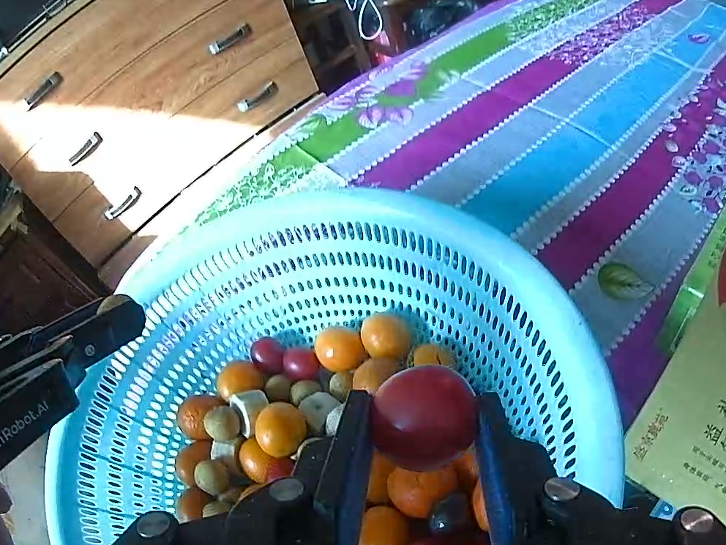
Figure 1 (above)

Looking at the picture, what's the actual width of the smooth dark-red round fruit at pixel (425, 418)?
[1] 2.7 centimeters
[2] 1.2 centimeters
1
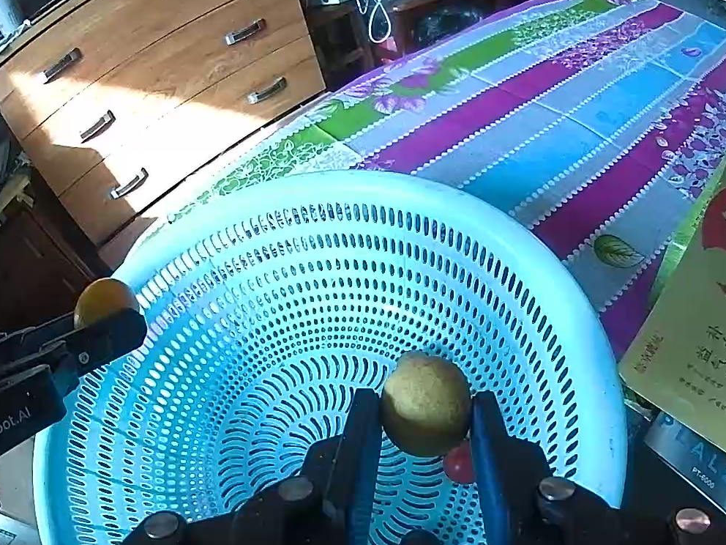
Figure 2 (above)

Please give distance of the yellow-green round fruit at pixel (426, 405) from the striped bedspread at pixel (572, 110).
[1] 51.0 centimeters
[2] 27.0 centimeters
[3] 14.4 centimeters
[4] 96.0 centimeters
1
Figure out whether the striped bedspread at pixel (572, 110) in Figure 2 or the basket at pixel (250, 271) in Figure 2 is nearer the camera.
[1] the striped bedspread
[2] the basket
2
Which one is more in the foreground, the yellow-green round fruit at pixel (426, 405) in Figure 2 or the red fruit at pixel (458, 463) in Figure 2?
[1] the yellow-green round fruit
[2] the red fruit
1
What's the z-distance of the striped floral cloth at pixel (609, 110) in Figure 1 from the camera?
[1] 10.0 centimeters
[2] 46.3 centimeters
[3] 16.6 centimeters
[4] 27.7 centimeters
2
